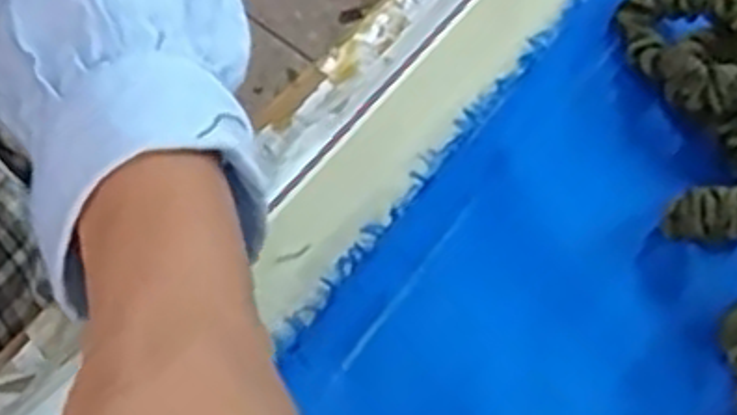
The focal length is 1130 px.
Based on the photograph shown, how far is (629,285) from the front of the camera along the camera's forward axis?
0.39 metres

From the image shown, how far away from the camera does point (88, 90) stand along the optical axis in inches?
10.90

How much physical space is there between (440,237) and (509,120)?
56mm

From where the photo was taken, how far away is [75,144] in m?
0.28

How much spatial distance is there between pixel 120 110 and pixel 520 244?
6.33 inches

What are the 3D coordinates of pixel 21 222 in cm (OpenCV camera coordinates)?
(-14.3, 0.7, 45.5)

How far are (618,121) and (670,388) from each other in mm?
100

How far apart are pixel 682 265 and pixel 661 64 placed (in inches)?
2.68

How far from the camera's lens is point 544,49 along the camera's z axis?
1.381 feet

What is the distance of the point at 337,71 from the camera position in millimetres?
408

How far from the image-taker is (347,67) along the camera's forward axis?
40.8 cm

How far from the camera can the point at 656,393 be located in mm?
367

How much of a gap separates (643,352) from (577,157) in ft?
0.23

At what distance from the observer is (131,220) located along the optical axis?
0.26m

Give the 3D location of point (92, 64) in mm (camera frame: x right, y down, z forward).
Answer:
(-71, -37, 282)

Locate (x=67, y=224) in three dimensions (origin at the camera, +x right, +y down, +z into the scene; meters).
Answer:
(-0.075, 0.005, 0.277)

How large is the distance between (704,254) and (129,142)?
8.41 inches

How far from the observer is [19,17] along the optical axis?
11.58 inches
